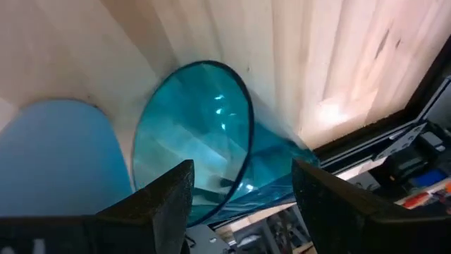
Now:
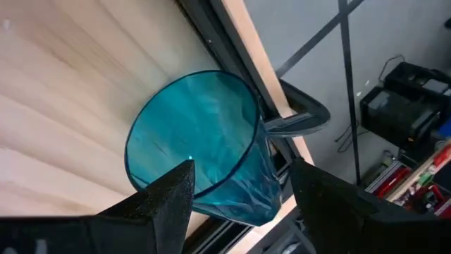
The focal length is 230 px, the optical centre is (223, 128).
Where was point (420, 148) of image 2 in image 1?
[395, 188]
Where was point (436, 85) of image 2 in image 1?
[432, 138]
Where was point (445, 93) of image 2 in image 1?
[436, 148]
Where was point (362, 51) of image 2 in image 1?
hidden
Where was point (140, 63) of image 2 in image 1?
out of view
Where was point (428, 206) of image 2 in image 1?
hidden
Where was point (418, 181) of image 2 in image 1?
hidden
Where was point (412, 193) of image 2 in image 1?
hidden
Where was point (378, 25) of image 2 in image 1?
hidden
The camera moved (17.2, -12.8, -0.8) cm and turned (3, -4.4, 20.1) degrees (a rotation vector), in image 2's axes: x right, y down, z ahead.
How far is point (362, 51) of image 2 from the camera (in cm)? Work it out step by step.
In image 1: hidden, so can't triangulate
Estimated depth: about 172.1 cm
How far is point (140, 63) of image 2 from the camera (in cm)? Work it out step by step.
In image 1: out of view, so can't triangulate
Estimated depth: about 14.8 cm
